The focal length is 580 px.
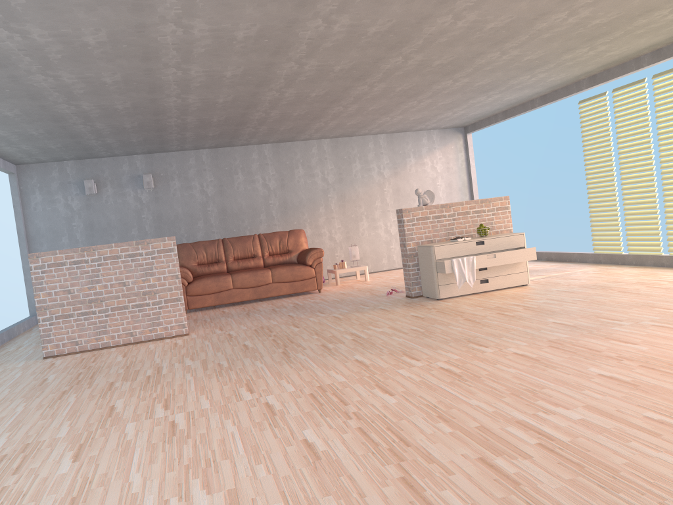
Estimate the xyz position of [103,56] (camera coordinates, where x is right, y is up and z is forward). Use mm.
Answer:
(-1789, 1501, 4474)

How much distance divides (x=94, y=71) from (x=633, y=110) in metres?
6.01

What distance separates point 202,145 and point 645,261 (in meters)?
6.57

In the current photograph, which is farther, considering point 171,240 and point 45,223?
point 45,223

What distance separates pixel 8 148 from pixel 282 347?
517cm

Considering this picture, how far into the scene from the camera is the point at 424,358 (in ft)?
13.1

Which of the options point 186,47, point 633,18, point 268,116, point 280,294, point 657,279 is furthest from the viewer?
point 280,294

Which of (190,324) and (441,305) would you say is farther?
(190,324)

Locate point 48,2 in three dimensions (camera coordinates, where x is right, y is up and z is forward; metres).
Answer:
(-1.68, 1.46, 3.41)

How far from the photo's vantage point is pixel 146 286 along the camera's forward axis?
6.04 metres

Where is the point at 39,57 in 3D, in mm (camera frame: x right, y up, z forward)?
(-2196, 1442, 4314)

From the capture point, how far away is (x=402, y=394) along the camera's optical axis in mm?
3235

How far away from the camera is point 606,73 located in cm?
732

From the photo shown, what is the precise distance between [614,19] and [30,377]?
5.95 meters

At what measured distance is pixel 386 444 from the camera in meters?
2.56

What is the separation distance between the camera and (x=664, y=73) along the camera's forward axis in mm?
6526

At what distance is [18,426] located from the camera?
3543 millimetres

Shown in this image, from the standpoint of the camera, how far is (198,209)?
972 centimetres

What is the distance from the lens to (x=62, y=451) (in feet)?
9.82

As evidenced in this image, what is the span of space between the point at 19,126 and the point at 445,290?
5046 mm

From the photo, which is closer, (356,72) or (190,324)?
(356,72)

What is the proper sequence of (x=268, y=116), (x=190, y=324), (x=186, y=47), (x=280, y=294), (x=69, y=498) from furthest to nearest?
1. (x=280, y=294)
2. (x=268, y=116)
3. (x=190, y=324)
4. (x=186, y=47)
5. (x=69, y=498)

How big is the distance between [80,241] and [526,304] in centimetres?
698
